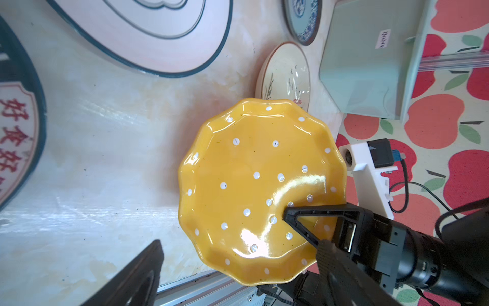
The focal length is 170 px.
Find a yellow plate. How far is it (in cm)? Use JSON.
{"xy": [263, 161], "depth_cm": 20.6}
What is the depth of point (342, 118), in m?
0.777
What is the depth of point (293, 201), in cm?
21.5
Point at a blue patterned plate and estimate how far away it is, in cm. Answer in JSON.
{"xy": [303, 11], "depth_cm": 34.8}
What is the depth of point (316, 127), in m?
0.204
